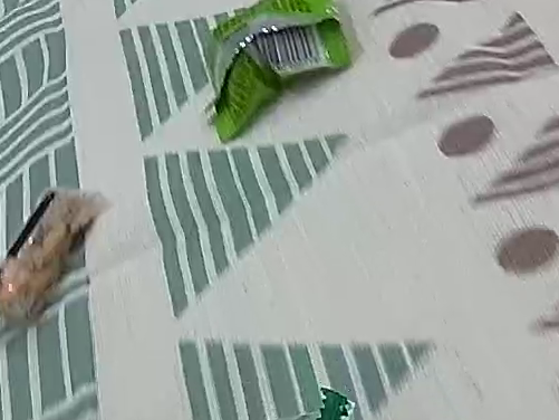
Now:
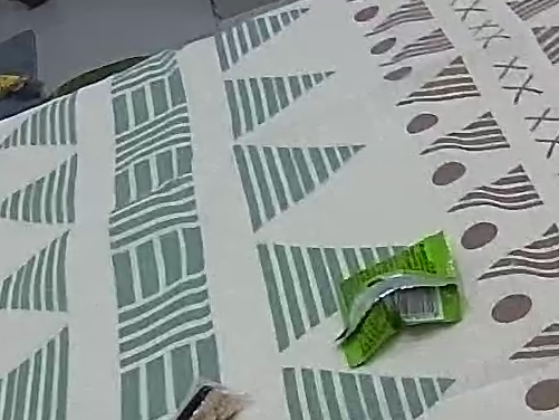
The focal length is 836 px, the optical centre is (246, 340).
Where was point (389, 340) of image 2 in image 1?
[266, 102]
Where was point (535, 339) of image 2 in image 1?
[445, 71]
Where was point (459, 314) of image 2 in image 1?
[348, 58]
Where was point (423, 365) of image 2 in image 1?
[308, 125]
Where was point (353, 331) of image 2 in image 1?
[219, 98]
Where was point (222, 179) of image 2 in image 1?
out of view
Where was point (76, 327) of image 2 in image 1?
out of view
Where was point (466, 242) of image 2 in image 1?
out of view
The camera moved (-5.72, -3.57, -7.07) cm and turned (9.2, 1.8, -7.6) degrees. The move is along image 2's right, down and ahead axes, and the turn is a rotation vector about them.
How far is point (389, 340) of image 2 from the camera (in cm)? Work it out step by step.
Same point in image 1: (266, 102)
Lens distortion: too large to triangulate
Estimated depth ≈ 36.6 cm
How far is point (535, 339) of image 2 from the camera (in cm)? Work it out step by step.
Same point in image 1: (445, 71)
Lens distortion: too large to triangulate
Estimated depth ≈ 33.8 cm
